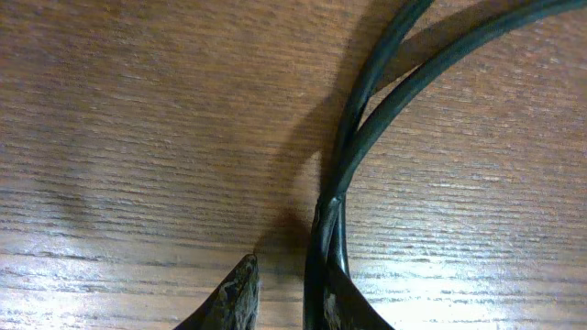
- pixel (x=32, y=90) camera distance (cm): 9
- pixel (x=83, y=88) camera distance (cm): 9
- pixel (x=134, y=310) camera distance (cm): 10
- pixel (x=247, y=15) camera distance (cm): 8
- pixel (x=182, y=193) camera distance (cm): 9
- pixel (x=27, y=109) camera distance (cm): 9
